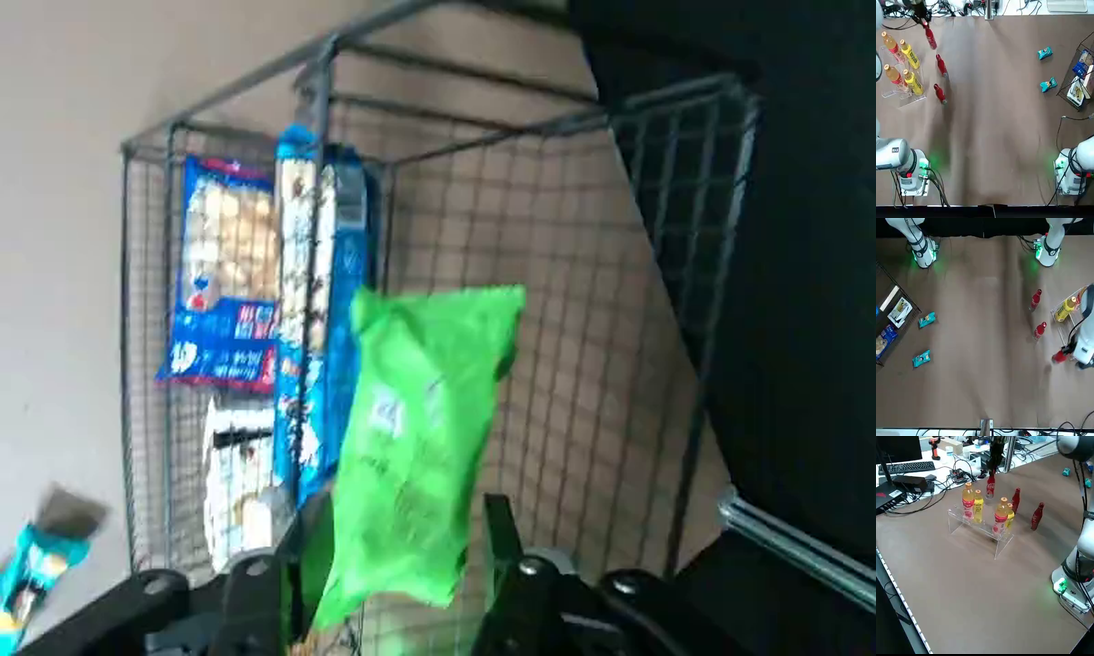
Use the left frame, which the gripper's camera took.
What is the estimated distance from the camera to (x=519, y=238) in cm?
62.1

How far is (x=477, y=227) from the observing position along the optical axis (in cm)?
59.6

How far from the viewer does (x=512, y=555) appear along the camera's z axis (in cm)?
11.2

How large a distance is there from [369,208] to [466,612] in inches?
22.49

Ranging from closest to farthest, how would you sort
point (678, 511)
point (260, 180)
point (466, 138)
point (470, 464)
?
point (678, 511), point (470, 464), point (260, 180), point (466, 138)

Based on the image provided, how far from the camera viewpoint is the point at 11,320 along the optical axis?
437 millimetres

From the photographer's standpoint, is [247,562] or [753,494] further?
[753,494]

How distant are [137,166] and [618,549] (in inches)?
30.70

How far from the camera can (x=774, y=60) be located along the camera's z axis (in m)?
0.452

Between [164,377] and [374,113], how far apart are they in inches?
12.42

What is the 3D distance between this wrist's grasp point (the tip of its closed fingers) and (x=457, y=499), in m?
0.050

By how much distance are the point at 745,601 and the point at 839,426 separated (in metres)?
0.323

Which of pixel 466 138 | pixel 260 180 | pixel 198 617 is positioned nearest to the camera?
pixel 198 617

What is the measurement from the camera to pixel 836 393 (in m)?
0.590

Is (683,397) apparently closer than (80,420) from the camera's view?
No

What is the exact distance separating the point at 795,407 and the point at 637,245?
27.9 centimetres

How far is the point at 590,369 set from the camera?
2.303 ft

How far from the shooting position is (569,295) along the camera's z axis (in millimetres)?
666

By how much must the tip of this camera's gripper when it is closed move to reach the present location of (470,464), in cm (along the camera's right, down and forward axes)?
(2.0, -0.3, 4.8)

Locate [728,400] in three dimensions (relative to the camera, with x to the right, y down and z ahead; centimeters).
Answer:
(41.3, 10.0, 75.4)

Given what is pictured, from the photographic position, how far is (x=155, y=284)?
473 millimetres

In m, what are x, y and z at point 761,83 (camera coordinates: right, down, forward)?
(0.288, -0.222, 0.470)

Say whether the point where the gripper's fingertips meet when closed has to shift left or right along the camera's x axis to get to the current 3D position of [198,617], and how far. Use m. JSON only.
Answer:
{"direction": "left", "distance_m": 0.036}

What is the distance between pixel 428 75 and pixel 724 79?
455 mm

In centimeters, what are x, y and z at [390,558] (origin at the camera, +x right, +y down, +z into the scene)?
(-1.8, 8.5, 19.7)

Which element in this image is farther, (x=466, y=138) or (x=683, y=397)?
(x=683, y=397)

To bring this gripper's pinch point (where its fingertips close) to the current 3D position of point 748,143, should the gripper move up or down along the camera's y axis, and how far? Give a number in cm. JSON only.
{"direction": "up", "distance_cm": 10.3}
